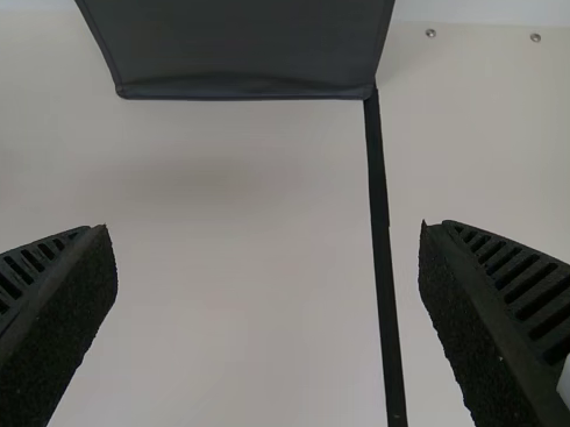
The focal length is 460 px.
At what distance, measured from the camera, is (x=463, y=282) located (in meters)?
0.088

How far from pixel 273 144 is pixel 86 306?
0.419 meters

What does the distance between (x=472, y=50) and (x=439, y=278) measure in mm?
559

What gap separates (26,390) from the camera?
0.253ft

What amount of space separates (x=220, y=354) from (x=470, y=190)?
0.309 metres

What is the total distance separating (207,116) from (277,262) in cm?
19.1

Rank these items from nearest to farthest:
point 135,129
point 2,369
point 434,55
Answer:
point 2,369 < point 135,129 < point 434,55

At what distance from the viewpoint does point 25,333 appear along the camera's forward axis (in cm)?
7.7

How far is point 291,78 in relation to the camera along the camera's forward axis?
0.503 metres

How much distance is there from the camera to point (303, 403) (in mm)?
399

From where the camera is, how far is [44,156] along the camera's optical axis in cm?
50.0

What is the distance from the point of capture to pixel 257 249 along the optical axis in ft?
1.501

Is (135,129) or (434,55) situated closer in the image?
(135,129)

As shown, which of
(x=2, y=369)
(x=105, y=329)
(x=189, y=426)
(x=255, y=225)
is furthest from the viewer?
(x=255, y=225)

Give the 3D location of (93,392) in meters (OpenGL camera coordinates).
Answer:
(-0.166, -0.156, -0.402)

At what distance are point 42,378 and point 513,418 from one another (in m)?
0.079

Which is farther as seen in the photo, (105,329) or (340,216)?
(340,216)

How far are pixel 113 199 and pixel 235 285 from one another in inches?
6.28

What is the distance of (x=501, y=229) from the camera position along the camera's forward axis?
0.468 m

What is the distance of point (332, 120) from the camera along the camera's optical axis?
522 millimetres

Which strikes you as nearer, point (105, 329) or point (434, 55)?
point (105, 329)

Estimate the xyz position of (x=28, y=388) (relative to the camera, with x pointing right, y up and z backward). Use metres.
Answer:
(-0.043, -0.029, -0.078)

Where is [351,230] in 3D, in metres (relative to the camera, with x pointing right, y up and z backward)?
(0.069, -0.018, -0.467)
